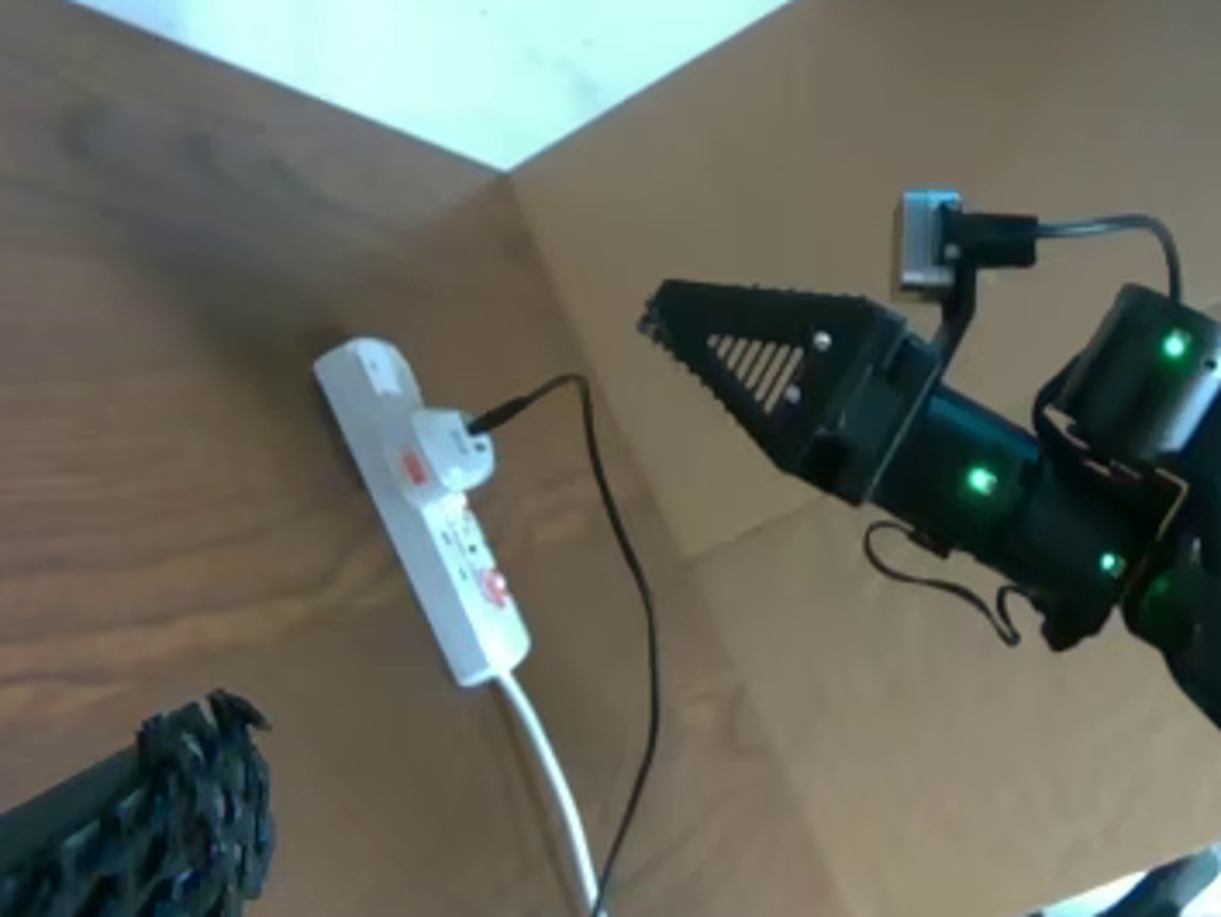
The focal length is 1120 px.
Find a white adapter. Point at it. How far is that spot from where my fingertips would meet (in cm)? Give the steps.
Where the fingertips would meet: at (757, 785), depth ~ 9.5 cm
White adapter: at (422, 456), depth ~ 61.0 cm
Ahead = object depth - fingertip depth = 61.0 - 9.5 = 51.5 cm
Right of the fingertips ~ -18.8 cm
Down from the fingertips ~ 0.3 cm
Straight-line distance = sqrt(ahead**2 + right**2 + down**2) = sqrt(51.5**2 + (-18.8)**2 + 0.3**2) = 54.8 cm
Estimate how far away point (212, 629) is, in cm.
47.8
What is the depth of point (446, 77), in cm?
86.5
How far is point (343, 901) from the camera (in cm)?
47.5
